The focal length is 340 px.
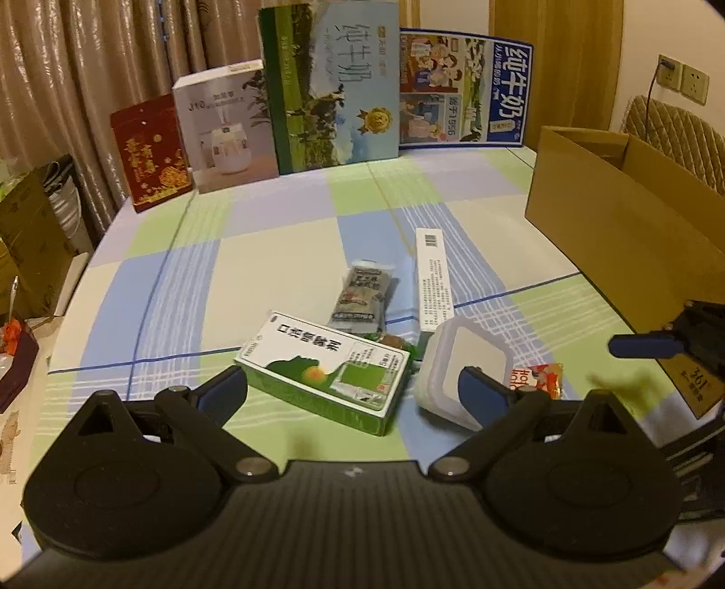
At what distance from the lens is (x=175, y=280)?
1.126 ft

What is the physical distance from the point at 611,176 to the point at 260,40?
0.456 m

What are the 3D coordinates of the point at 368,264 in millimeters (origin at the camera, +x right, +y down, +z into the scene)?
(14, -22, 316)

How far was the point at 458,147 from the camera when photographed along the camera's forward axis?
0.587 metres

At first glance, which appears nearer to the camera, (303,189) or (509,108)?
(303,189)

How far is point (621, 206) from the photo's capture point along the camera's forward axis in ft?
0.790

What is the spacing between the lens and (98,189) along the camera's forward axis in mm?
1122

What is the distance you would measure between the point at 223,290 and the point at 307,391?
0.169 meters

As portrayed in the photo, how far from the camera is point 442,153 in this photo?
0.565m

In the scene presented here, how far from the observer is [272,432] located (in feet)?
0.724

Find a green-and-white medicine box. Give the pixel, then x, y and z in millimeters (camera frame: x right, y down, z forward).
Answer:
[324, 364], at (-20, 52, 227)

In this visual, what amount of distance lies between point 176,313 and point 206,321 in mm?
39

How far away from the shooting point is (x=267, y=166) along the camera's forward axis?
1.621 feet

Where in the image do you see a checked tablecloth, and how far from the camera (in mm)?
(281, 253), 369 mm

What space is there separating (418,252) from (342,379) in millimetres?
139

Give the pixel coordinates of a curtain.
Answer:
(91, 59)

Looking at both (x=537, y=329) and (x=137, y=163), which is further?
(x=137, y=163)

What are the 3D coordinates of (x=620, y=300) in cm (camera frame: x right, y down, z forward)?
(27.6, 1.3, 27.0)

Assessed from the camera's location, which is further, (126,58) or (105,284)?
(126,58)

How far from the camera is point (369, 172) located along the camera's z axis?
0.509m
